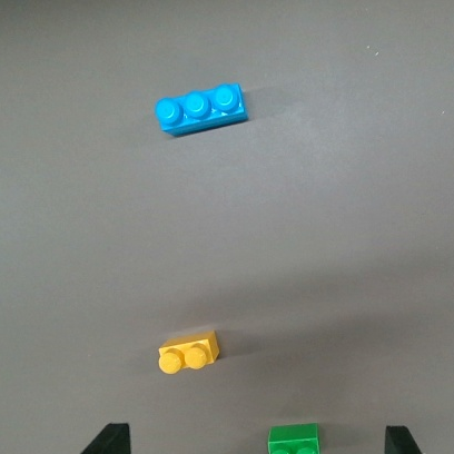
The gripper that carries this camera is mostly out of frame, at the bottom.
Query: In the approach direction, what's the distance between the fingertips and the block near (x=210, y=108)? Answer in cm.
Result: The axial distance from the jaws to the block near (x=210, y=108) is 32 cm.
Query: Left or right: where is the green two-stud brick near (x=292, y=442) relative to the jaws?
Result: In this image, the green two-stud brick near (x=292, y=442) sits on the gripper's right.
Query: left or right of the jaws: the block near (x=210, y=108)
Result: To grasp the block near (x=210, y=108), the jaws have to slide left.
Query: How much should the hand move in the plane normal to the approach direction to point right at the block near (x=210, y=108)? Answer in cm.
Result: The in-plane displacement from the gripper axis to the block near (x=210, y=108) amounts to 7 cm left and 21 cm up.
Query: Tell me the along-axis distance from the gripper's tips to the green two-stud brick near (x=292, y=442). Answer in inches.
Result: Moving straight along its axis, the tool tip reaches the level of the green two-stud brick near (x=292, y=442) after 14 in.
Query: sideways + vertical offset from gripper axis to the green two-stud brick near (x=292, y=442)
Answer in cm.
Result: To line the gripper up with the green two-stud brick near (x=292, y=442) in its own frame, it should move 2 cm right and 18 cm down.
